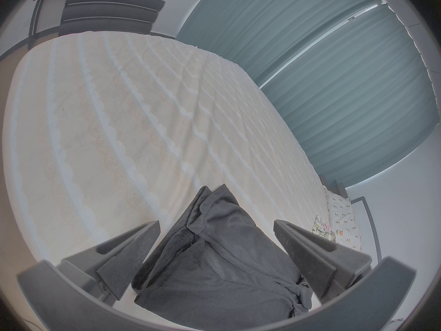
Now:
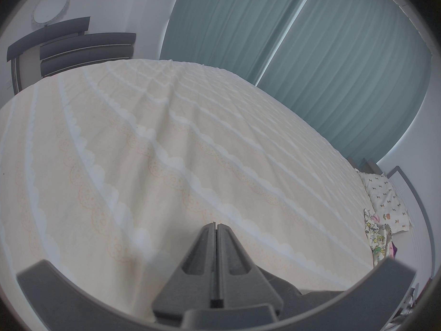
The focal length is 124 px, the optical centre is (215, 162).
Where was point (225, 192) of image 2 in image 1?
[223, 158]
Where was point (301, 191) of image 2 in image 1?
[265, 175]
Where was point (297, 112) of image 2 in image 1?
[289, 123]
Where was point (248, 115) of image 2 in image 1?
[246, 117]
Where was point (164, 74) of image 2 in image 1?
[191, 63]
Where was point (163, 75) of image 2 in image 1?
[191, 65]
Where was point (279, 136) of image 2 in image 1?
[263, 138]
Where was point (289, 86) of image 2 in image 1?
[290, 98]
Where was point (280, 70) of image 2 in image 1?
[286, 81]
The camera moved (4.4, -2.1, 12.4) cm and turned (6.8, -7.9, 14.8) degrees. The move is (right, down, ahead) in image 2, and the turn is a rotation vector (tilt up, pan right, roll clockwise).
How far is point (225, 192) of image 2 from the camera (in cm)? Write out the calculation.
In image 1: (223, 158)
Lens distortion: small
With the camera's turn undone = (223, 158) rotated by (-6.8, 7.9, -14.8) degrees = (241, 168)
Parallax in y = 168 - 192 = -24 px
Pixels from centre = 168 - 162 = 6 px
Depth = (focal length * move down - pixels from centre * move ahead) / parallax = (124 * (-2.1) - 6 * 12.4) / (-24) = (-260.4 - 74.4) / (-24) = -334.8 / (-24) = 14.0 cm
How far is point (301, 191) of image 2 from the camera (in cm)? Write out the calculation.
In image 1: (265, 175)
Lens distortion: too large to triangulate
Estimated depth ~ 20.6 cm
